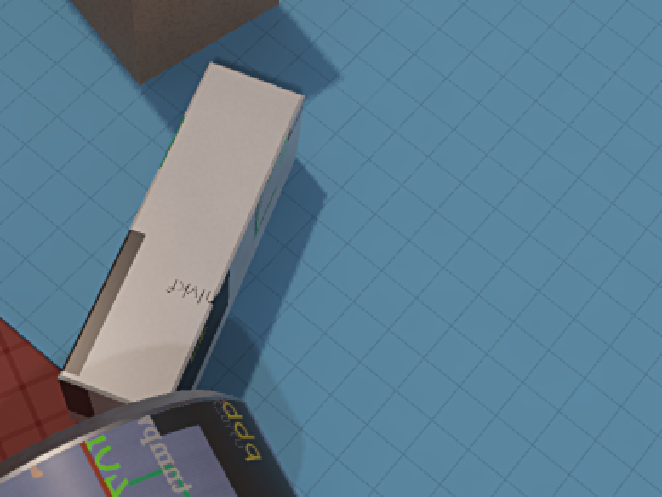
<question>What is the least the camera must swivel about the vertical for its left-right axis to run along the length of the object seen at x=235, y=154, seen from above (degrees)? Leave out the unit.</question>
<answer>70</answer>
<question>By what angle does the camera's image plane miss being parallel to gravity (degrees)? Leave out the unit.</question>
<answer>65</answer>
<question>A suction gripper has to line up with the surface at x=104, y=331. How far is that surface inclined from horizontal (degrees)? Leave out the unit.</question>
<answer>0</answer>
